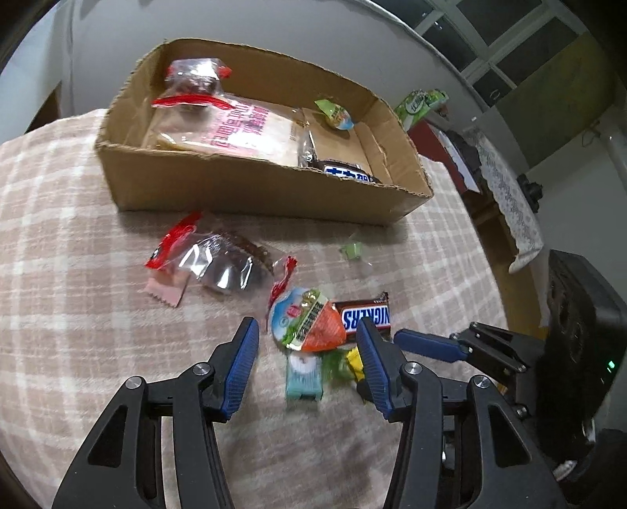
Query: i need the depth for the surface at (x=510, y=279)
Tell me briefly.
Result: I'd say 1.083 metres.
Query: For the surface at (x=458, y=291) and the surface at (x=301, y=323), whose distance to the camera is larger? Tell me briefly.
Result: Looks like the surface at (x=458, y=291).
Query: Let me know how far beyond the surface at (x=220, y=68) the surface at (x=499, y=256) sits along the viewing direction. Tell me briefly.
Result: Estimated 1.038 metres.
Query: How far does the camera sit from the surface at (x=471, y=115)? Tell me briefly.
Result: 0.788 metres from the camera.
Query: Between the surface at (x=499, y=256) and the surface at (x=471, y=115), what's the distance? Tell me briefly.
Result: It's about 0.876 metres.
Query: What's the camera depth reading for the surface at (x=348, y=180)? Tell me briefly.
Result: Close to 0.141 metres.
